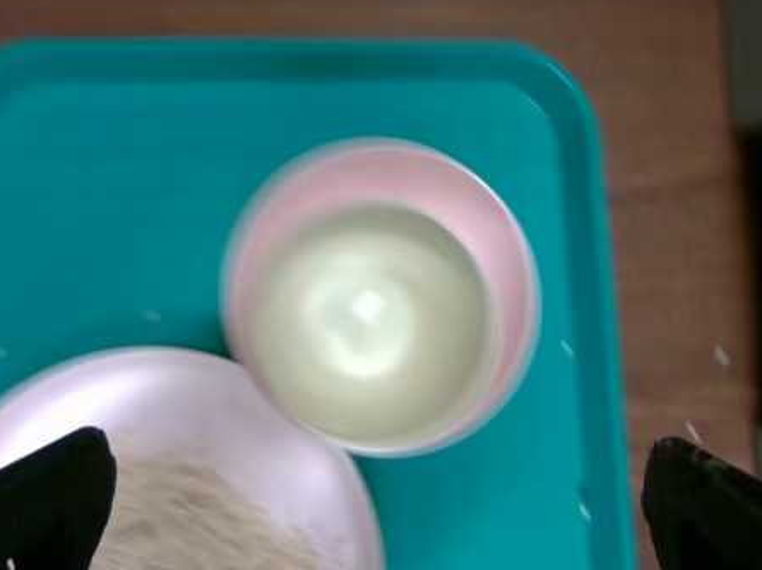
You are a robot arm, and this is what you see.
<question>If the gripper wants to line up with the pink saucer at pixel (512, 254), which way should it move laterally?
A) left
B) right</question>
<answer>B</answer>
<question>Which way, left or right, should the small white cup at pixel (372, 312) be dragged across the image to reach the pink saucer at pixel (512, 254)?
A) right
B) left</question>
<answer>A</answer>
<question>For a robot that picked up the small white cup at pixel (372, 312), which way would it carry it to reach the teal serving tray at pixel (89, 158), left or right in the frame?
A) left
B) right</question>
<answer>A</answer>
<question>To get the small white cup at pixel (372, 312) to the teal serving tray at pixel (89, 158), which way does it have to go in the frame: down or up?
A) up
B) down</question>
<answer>A</answer>
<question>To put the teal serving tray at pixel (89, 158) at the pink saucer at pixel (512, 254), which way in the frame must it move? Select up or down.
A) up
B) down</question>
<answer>B</answer>
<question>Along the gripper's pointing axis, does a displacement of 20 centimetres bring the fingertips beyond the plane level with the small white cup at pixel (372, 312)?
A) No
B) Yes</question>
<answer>B</answer>
